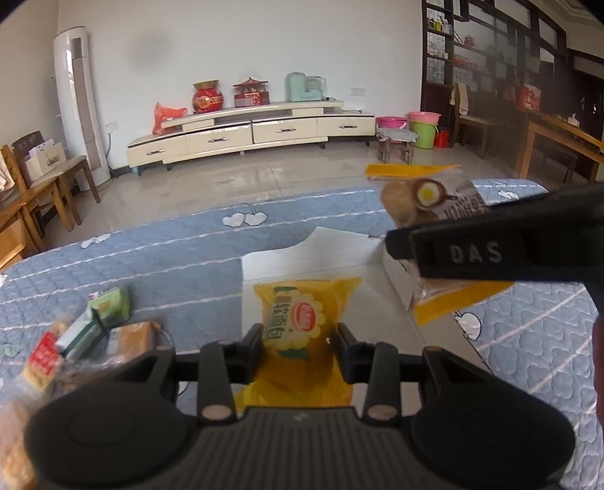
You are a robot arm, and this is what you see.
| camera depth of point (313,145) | 91.3 in. |
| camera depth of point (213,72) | 72.5 in. |
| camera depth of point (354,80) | 82.2 in. |
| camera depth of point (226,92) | 77.8 in. |
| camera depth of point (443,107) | 89.7 in. |
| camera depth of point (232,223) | 15.7 in. |
